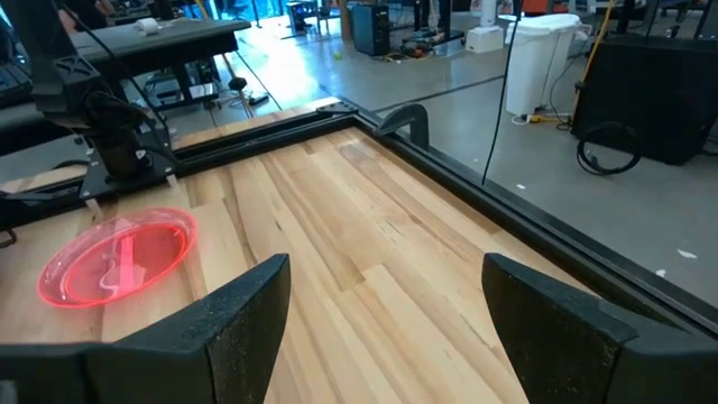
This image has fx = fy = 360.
Prompt: Please report the distance between the fingertips and the translucent red plate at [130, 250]. Roughly is fine.
Response: 40 centimeters

